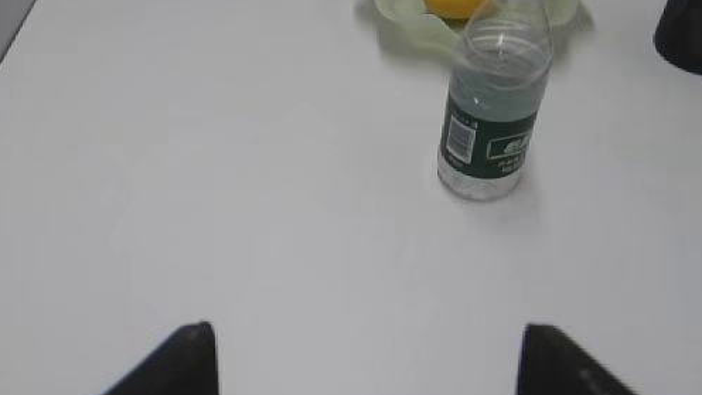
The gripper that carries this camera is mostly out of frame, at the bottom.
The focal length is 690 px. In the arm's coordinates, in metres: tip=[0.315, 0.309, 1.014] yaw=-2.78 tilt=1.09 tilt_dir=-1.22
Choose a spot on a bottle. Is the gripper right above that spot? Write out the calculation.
Bottle: at (501, 67)
Where the gripper would land: below the image
Offset right in the image ≈ 0.087 m
Offset up in the image ≈ 0.267 m
Image right, in the arm's axes = (cos(yaw), sin(yaw)) = (cos(-2.78), sin(-2.78)) = (-0.935, -0.354)
Image up, in the arm's axes = (-sin(yaw), cos(yaw)) = (0.354, -0.935)
Move = offset right * image right + offset up * image up = 0.087 * (-0.935, -0.354) + 0.267 * (0.354, -0.935) = (0.013, -0.280) m
Target = tip + move = (0.315, 0.309) + (0.013, -0.280) = (0.328, 0.029) m
Distance to move = sqrt(0.013^2 + (-0.280)^2) = 0.280 m
Lined up (within 0.02 m)? 0.280 >= 0.02, so no
